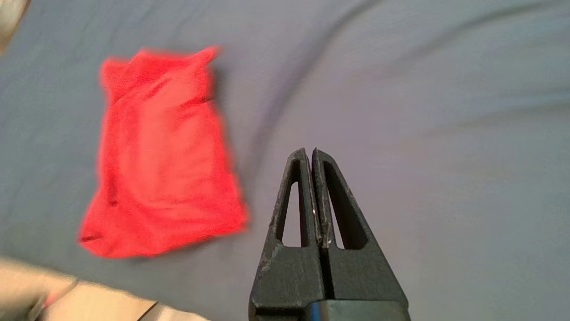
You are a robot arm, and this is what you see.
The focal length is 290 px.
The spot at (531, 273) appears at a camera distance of 30 centimetres.
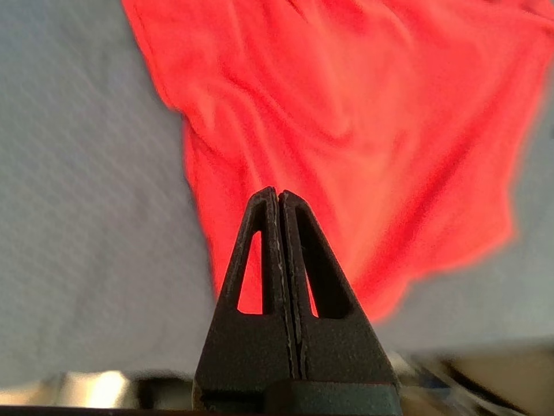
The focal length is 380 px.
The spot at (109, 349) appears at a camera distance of 26 centimetres.
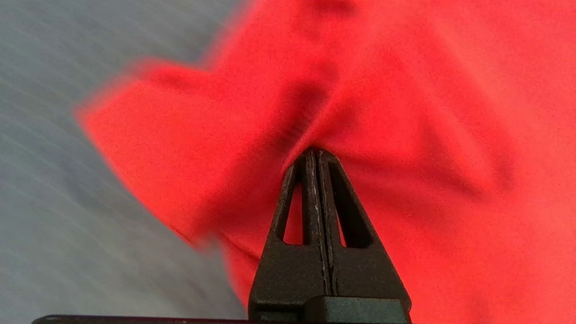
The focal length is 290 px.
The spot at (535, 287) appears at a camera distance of 13 centimetres.
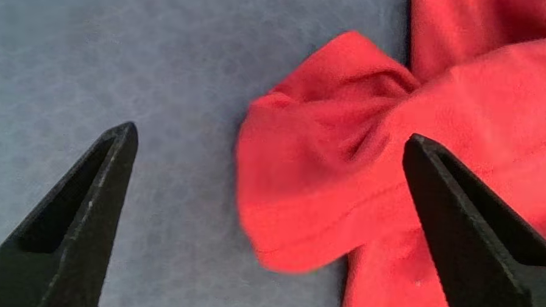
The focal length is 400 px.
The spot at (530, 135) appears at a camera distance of 17 centimetres.
